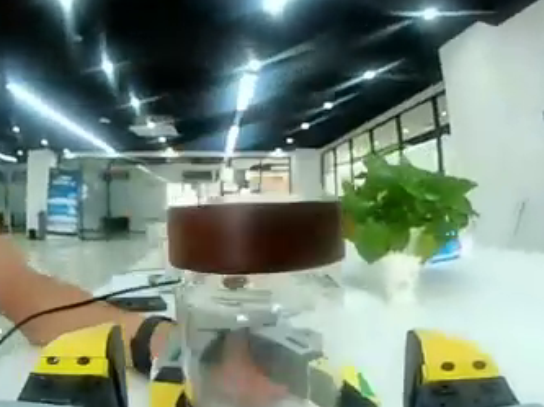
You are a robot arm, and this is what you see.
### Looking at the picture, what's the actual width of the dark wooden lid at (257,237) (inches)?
0.9

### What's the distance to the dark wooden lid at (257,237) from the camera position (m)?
0.117

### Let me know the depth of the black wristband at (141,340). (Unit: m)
0.297

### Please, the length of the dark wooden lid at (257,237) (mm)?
67

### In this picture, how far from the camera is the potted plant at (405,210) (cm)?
65.9

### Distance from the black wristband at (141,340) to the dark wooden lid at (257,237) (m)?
0.266

